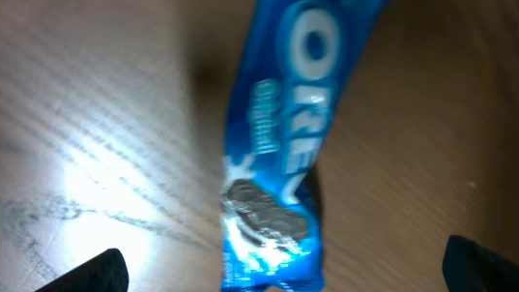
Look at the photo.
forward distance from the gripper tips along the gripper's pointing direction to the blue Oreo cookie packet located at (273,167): 0.064 m
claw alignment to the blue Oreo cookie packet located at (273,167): 0.002 m left, 0.003 m up
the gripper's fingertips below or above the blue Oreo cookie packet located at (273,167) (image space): below
